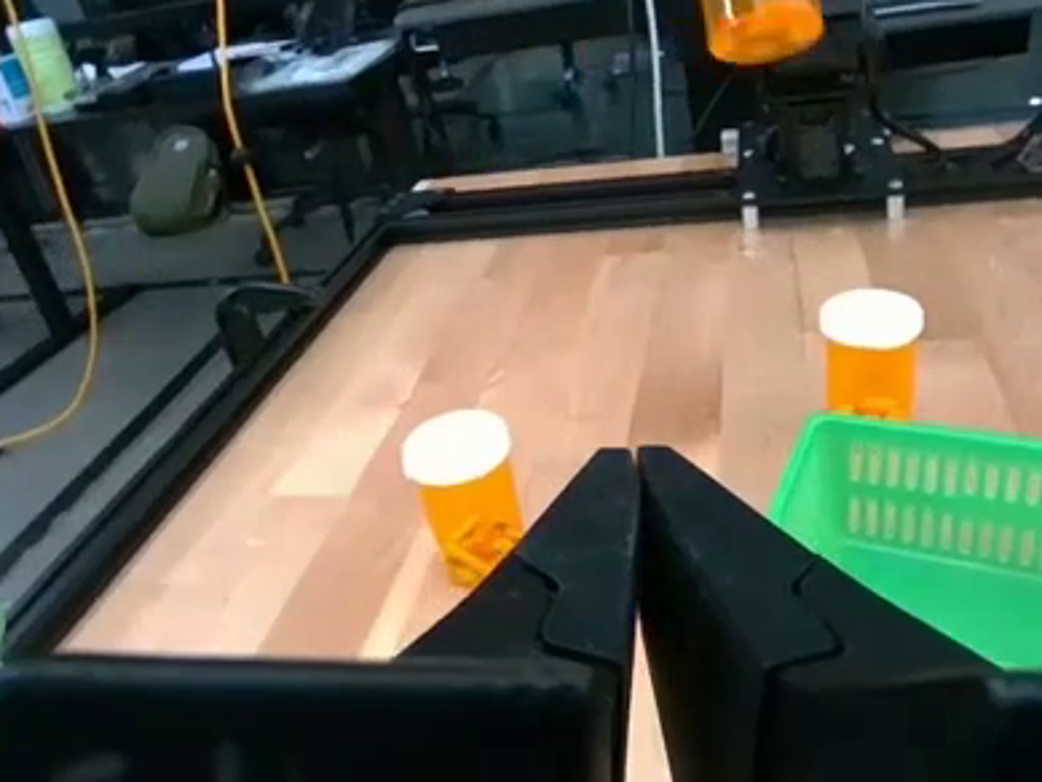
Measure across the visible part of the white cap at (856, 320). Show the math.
True size ≈ 4.4 cm
Opposite edges: (821, 320), (922, 320)
Apparent size = 922 - 821 = 101 px
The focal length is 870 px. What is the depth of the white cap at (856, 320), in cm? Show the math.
Distance = focal length * true size / apparent size = 870 * 4.4 / 101 = 37.9 cm
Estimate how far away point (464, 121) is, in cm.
336.3
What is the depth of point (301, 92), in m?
1.879
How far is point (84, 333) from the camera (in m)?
2.862
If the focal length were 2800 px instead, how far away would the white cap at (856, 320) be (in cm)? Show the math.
Distance = focal length * true size / apparent size = 2800 * 4.4 / 101 = 122.0 cm
